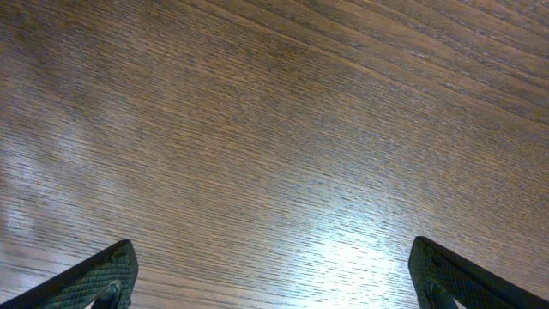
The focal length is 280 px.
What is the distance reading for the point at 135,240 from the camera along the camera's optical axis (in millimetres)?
152

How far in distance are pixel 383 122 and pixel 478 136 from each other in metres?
0.050

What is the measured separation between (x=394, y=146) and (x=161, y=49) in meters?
0.117

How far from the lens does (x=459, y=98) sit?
0.431ft

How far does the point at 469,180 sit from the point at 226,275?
0.144 m

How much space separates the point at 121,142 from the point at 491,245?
0.694 ft

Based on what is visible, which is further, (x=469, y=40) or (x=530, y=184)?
(x=530, y=184)

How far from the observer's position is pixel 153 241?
15.3 centimetres

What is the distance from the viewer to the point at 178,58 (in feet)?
0.397

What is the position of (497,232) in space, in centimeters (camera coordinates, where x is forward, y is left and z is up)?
(15.9, -12.8, -4.4)

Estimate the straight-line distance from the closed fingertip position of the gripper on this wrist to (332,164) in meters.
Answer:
0.061

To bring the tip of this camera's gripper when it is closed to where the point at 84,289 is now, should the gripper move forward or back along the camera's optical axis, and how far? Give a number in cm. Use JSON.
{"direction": "back", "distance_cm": 2.6}

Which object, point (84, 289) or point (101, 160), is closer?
point (84, 289)

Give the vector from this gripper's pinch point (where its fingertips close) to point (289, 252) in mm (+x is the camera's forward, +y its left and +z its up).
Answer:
(63, -9, -22)

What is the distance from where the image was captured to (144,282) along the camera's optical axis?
0.532 ft

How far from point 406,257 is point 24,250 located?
0.215 metres

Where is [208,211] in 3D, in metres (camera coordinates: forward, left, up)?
(0.147, 0.036, -0.030)

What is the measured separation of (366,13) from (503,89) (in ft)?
0.251

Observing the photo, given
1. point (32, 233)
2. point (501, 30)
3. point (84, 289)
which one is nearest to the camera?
point (84, 289)

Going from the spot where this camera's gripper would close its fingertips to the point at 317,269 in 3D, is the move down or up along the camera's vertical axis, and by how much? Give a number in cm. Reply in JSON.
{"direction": "down", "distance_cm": 3.3}

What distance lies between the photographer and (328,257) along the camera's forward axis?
160 mm

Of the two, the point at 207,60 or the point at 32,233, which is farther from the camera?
the point at 32,233

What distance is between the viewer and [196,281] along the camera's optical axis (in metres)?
0.163

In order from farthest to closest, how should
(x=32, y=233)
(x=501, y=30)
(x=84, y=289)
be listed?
(x=32, y=233) > (x=501, y=30) > (x=84, y=289)

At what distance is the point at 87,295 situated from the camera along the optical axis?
2.78 inches

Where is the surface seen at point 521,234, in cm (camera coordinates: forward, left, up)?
(16.0, -14.2, -4.6)

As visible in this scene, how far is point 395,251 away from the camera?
0.527 feet
